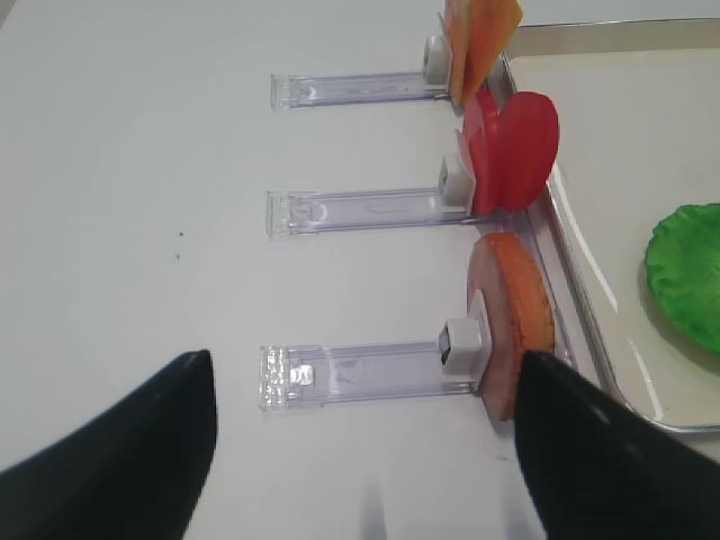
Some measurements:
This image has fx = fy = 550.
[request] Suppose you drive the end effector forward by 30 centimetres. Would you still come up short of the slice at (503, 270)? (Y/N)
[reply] N
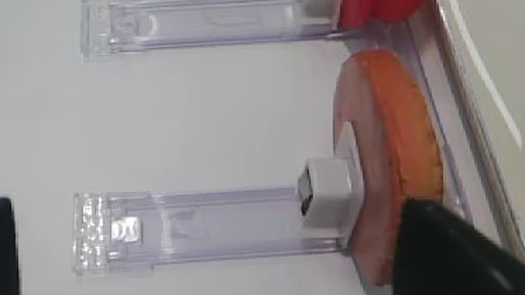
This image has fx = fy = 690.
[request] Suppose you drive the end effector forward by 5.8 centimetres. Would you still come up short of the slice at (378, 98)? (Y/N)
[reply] Y
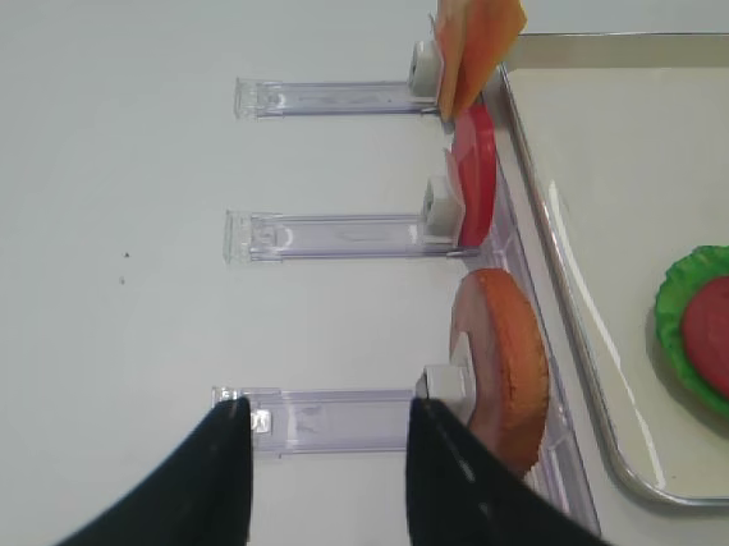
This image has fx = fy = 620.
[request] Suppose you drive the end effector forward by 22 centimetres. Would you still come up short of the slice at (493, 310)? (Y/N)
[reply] N
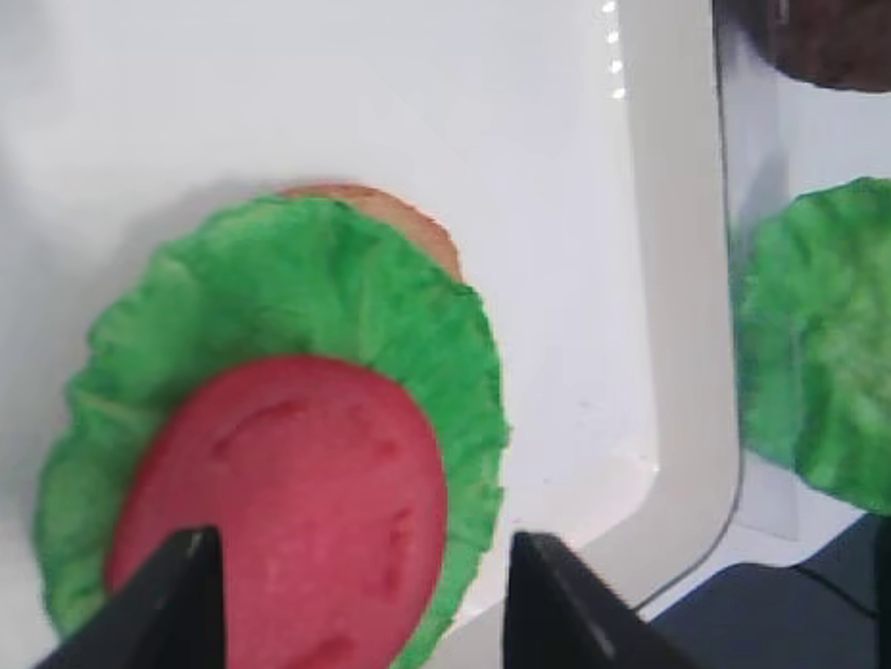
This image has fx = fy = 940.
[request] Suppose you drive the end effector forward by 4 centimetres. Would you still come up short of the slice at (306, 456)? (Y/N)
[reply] Y
